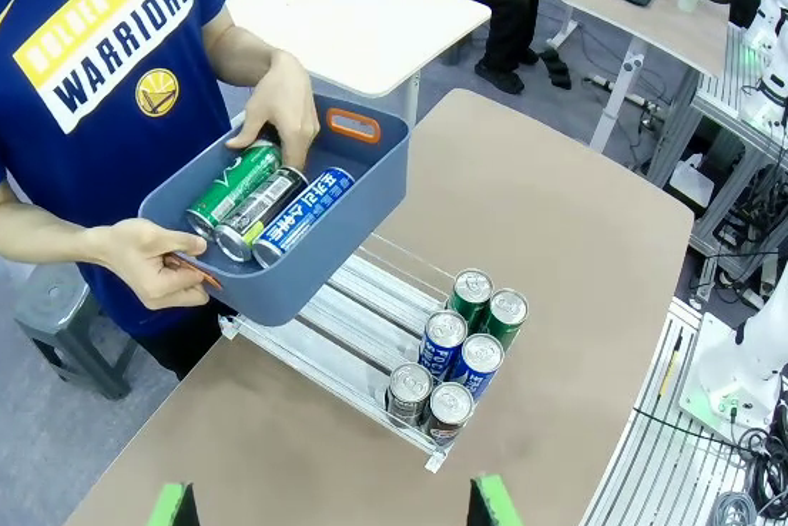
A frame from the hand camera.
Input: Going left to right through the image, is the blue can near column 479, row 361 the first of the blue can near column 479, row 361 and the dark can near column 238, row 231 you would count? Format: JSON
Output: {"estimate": "no"}
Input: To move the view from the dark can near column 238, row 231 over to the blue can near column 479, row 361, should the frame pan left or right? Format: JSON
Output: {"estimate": "right"}
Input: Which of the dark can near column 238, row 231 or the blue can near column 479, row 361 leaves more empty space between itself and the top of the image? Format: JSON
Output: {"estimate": "the blue can"}
